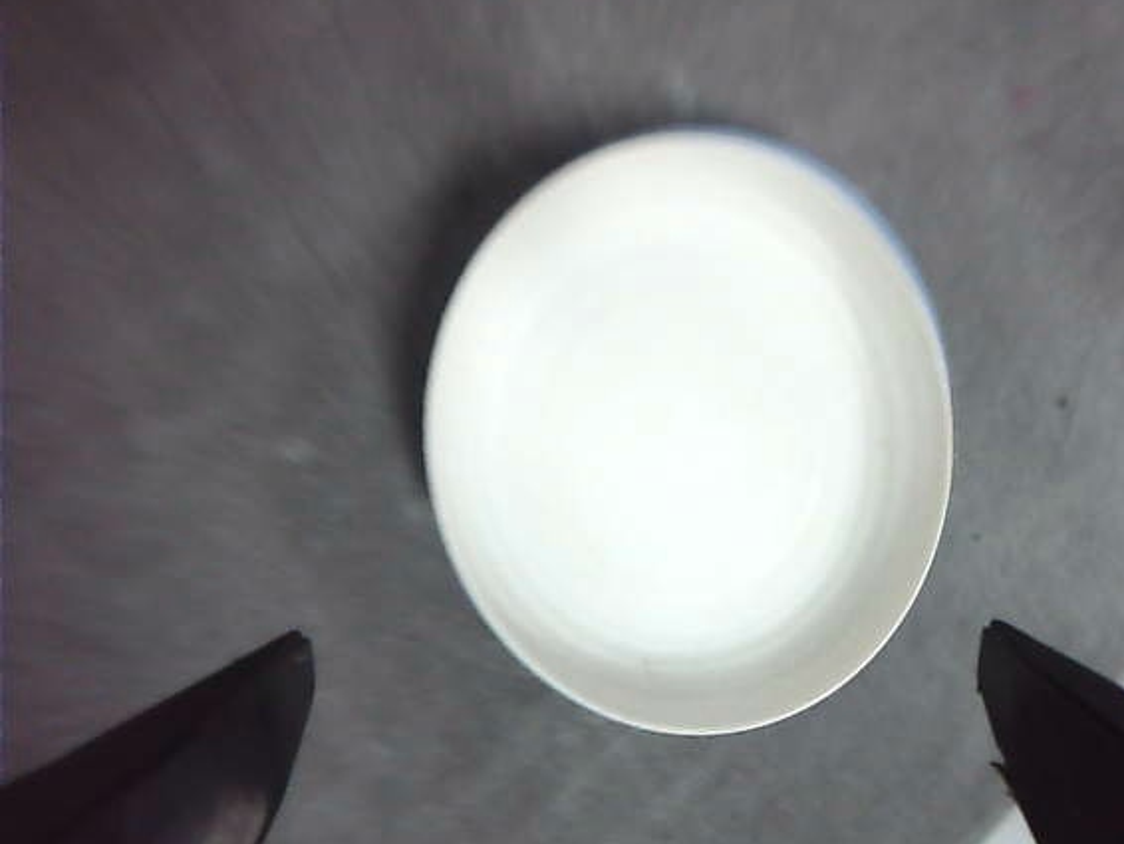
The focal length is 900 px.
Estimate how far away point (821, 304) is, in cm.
35.3
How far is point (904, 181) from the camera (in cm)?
37.8
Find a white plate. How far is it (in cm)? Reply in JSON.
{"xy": [690, 423], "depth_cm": 34.1}
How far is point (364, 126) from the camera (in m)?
0.304
